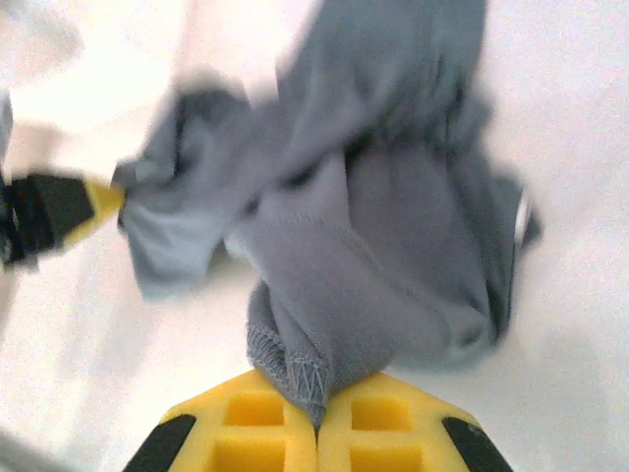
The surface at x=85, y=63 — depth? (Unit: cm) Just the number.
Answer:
68.1
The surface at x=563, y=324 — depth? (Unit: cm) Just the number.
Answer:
22.7
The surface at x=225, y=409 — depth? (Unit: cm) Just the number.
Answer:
6.7
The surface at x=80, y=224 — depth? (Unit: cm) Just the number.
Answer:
29.9
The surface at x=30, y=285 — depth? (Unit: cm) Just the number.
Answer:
60.5
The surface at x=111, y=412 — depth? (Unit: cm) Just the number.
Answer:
42.2
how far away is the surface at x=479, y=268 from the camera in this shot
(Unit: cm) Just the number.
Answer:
23.6
